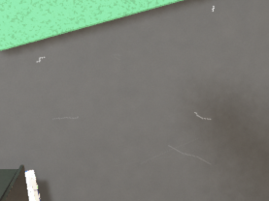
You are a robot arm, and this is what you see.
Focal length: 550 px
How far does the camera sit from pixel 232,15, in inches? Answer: 8.6
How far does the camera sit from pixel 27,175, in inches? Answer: 9.9
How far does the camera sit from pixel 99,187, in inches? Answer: 10.3
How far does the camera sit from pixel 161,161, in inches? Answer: 10.1
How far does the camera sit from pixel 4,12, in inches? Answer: 7.3
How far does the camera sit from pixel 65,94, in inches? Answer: 9.1
